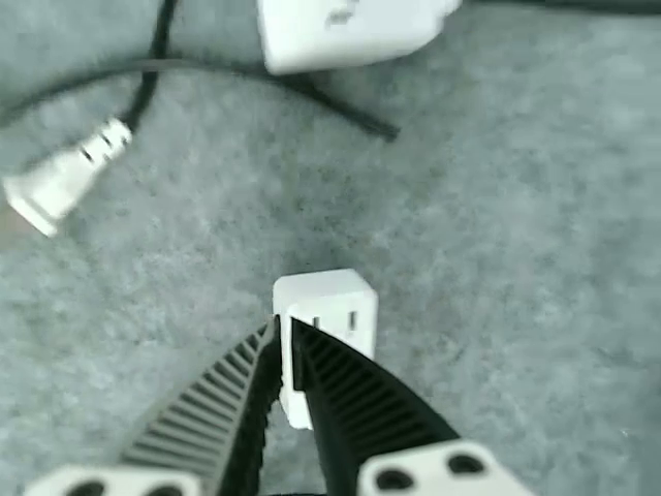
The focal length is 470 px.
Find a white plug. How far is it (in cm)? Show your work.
Pixel: (317, 35)
Edge pixels: (261, 37), (434, 37)
Apparent span = 434 - 261 = 173 px
True span ≈ 5.0 cm
Distance = focal length · true span / apparent span = 470 · 5.0 / 173 = 13.6 cm
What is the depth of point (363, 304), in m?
0.13
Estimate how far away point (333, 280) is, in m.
0.14
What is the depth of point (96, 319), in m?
0.17
